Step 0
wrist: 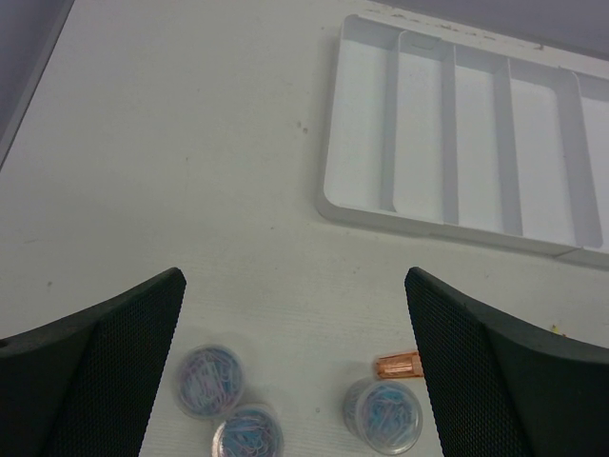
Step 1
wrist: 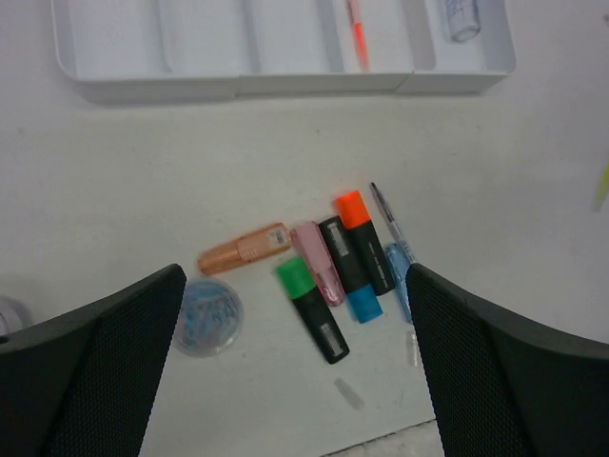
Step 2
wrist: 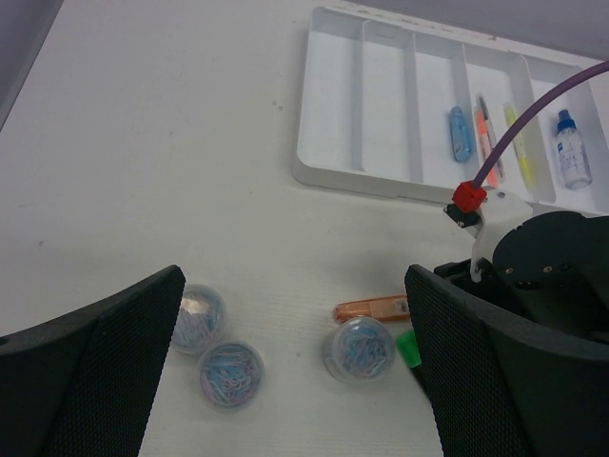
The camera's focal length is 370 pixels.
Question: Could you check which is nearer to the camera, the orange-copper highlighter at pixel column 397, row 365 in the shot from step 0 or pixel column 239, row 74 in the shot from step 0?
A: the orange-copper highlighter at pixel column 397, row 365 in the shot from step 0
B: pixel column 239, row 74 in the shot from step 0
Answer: A

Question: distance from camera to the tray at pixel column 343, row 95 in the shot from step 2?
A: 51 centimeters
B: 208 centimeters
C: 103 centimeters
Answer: A

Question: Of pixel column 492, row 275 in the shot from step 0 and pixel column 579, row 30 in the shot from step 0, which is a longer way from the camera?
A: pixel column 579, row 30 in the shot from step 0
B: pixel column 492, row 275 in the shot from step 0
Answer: A

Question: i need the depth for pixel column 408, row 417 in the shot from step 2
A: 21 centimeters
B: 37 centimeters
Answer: B

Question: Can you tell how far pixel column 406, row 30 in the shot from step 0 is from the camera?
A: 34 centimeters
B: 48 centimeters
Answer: B

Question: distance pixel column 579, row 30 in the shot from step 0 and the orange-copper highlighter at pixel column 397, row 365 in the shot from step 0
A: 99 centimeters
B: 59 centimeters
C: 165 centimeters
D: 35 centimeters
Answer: B

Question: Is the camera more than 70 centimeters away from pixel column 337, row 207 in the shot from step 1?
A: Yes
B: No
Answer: B

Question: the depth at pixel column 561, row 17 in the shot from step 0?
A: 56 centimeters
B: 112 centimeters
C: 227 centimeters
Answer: A

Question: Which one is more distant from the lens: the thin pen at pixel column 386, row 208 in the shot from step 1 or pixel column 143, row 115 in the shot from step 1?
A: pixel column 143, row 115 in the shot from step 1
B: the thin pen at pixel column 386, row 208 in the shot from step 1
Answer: B

